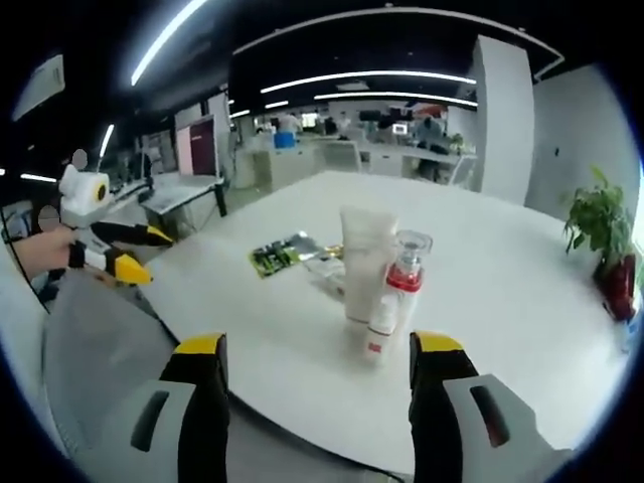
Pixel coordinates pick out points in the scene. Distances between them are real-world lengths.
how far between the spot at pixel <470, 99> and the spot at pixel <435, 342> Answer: 5839 mm
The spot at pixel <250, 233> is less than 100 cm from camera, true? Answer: yes
